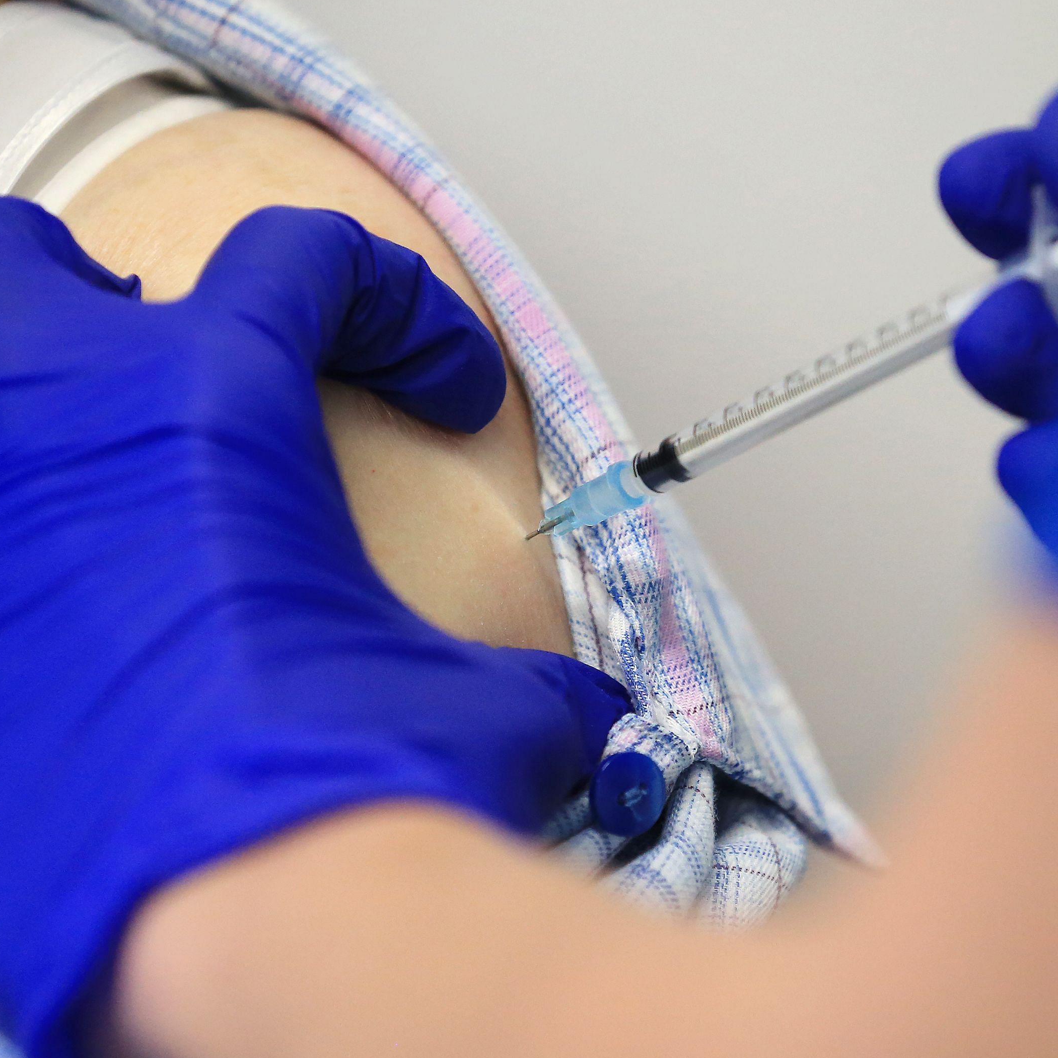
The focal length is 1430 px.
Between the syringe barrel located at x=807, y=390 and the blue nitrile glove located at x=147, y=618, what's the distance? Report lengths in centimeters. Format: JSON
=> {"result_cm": 13}
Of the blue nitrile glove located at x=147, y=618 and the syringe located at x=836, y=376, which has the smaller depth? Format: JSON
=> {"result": "blue nitrile glove"}
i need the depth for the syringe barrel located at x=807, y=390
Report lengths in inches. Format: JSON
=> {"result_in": 11}
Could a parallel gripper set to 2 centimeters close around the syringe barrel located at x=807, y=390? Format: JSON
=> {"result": true}
